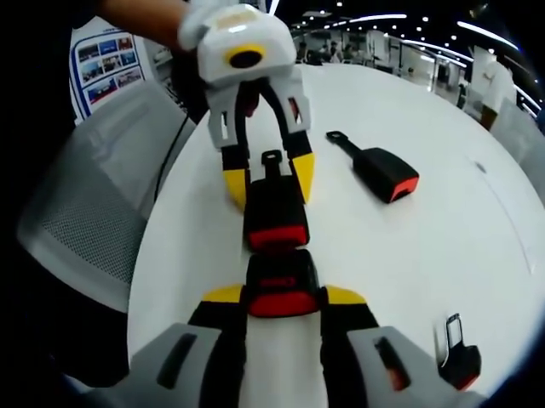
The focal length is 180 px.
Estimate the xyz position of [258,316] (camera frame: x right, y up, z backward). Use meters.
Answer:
(-0.014, -0.074, -0.107)

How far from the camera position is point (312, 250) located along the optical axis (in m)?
0.148

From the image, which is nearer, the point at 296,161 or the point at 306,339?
the point at 306,339

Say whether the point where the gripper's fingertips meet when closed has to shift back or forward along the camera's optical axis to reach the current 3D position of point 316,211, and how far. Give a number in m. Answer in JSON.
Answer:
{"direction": "forward", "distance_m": 0.048}

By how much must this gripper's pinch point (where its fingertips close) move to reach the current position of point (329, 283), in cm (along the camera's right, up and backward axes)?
(3.6, 0.3, -0.2)

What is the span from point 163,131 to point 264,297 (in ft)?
1.261

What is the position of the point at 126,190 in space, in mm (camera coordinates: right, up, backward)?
(-247, 29, -213)

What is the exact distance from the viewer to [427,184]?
17.8cm

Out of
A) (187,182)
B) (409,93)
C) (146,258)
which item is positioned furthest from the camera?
(409,93)

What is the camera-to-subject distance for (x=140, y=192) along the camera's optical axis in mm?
238

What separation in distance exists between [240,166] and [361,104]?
1.285 ft

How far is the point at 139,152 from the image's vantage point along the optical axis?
0.247m

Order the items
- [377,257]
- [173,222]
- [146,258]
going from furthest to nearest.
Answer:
1. [173,222]
2. [146,258]
3. [377,257]

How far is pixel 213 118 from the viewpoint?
0.473ft

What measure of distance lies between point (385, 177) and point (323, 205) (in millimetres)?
71

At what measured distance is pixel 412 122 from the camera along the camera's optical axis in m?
0.295

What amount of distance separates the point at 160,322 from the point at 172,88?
1.285 meters

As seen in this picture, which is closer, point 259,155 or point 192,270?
point 192,270

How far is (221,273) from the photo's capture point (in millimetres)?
144

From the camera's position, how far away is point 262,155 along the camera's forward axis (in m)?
0.240

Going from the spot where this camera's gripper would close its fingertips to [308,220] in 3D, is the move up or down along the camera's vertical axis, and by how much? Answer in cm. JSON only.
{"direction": "up", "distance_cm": 5.1}

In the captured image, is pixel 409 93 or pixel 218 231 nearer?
pixel 218 231

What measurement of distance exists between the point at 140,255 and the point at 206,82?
0.649ft

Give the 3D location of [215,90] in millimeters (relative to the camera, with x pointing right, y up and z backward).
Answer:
(-57, 108, -131)

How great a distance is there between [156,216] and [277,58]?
0.744ft

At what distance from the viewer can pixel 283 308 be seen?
102mm

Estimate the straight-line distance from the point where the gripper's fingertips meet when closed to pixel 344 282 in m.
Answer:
0.048
